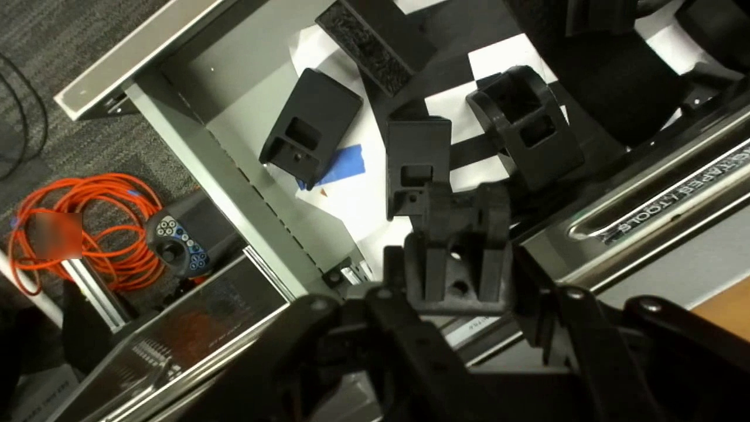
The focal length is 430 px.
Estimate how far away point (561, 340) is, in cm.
11.7
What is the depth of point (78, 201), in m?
1.071
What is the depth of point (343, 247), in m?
0.373
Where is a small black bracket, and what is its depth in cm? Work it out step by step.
Position in the image: (418, 139)
Opposite edges: (387, 168), (449, 168)
Span in pixels = 449 - 387 = 62 px
Real span: about 4.5 cm
Depth = focal length * real span / span in pixels = 430 * 4.5 / 62 = 31.2 cm
